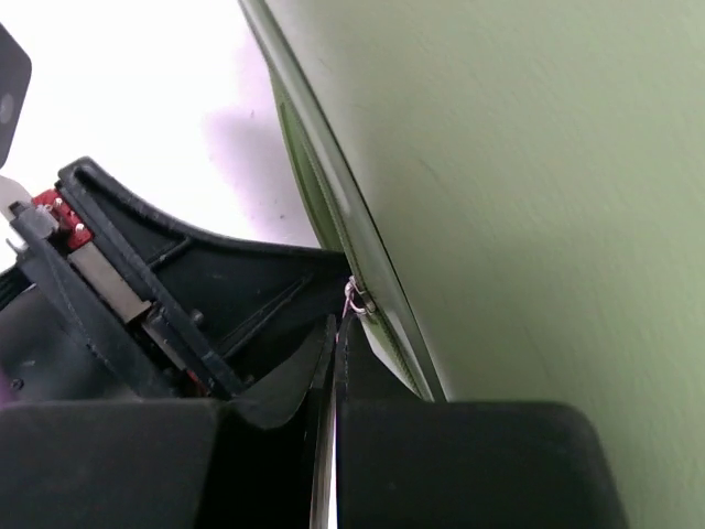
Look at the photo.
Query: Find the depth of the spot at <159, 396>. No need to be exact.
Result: It's 14cm away.
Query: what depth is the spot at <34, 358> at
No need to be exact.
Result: Roughly 13cm from the viewpoint.
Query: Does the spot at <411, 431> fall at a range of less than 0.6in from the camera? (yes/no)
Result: No
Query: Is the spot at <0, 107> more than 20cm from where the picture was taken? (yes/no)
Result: No
